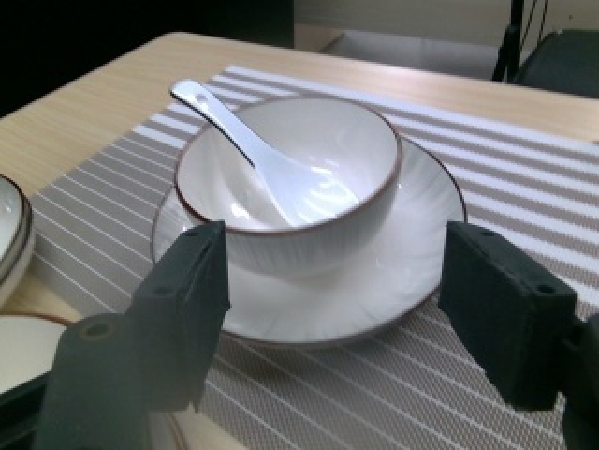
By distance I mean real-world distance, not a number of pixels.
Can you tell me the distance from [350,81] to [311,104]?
0.609 feet

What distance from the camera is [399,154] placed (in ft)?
0.631

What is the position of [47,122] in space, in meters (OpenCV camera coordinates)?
(-0.264, -0.107, 0.424)

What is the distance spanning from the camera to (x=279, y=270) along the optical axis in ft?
0.621

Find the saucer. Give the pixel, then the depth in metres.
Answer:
(414,261), 0.228 metres

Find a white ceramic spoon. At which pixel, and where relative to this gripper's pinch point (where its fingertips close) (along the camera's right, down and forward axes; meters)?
[251, 149], offset (-0.036, -0.050, 0.120)

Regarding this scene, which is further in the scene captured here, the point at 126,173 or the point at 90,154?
the point at 90,154

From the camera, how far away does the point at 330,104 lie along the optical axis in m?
0.241

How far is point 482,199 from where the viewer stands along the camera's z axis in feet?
0.890

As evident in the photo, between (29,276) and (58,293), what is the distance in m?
0.032

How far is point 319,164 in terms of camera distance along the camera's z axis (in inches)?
9.73

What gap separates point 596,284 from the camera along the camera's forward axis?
21.7 centimetres

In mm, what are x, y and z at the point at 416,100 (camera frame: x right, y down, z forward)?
(107, -114, 371)

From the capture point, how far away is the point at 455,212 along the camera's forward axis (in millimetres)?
226

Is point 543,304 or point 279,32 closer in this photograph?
point 543,304

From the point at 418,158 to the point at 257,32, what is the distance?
52.68 inches

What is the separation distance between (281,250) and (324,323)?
54 mm

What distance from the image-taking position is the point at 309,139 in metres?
0.249
